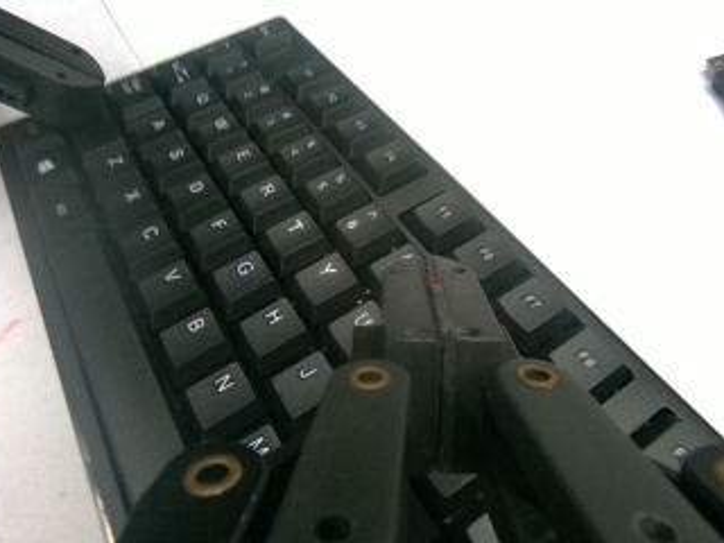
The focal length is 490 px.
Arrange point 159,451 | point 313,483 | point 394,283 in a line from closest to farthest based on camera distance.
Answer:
point 313,483 → point 394,283 → point 159,451

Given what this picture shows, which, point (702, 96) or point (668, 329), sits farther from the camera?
point (702, 96)

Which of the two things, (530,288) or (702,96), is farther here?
(702,96)

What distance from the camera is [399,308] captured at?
0.280ft

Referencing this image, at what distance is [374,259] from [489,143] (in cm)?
8.5

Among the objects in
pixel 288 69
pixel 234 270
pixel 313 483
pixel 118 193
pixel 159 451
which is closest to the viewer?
pixel 313 483

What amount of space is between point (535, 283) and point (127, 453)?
0.360 ft

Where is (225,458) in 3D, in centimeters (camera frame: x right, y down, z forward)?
(-1.6, 2.2, 5.8)

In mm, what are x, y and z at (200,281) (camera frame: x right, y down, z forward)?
(-47, 3, 145)

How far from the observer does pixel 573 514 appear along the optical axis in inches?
1.88

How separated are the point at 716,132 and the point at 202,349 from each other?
0.693 feet

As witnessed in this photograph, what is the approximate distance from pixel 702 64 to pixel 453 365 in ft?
0.748

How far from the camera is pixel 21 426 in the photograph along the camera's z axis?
13.9cm

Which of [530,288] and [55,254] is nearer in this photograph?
[530,288]

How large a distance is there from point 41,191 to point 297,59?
0.347 ft

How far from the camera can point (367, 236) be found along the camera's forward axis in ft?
0.470

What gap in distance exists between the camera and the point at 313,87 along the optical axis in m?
0.187

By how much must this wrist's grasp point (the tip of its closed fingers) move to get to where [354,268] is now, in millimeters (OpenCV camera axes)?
(-15, -7, 30)

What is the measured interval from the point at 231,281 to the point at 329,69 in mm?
102

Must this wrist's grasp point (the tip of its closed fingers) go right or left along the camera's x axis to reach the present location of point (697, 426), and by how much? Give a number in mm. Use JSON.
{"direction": "right", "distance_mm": 64}

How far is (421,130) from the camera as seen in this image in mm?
201

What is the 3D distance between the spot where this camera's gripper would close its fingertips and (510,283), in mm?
35

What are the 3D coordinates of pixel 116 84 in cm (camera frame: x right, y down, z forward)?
(-9.6, -7.3, 19.4)

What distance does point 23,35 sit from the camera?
0.549 ft

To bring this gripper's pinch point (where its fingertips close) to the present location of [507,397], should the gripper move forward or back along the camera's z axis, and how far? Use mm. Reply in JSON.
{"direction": "back", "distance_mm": 46}

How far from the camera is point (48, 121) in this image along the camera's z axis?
0.583ft

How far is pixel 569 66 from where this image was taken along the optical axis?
0.221 metres
